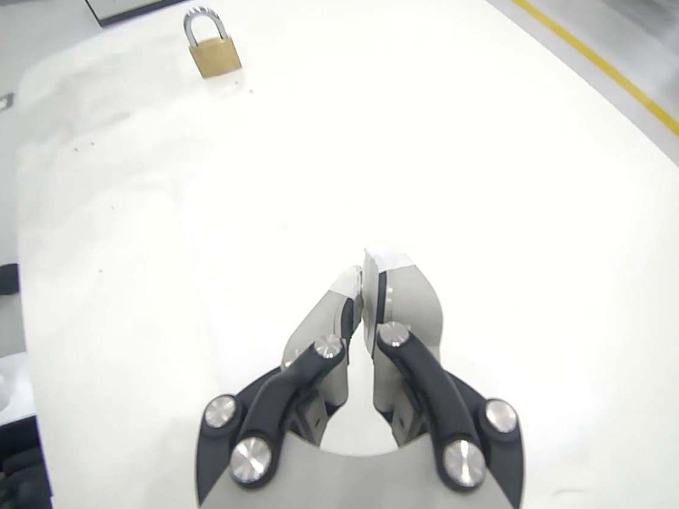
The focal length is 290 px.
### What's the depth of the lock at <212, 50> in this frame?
roughly 11.4 inches

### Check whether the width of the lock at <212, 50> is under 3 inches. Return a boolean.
true

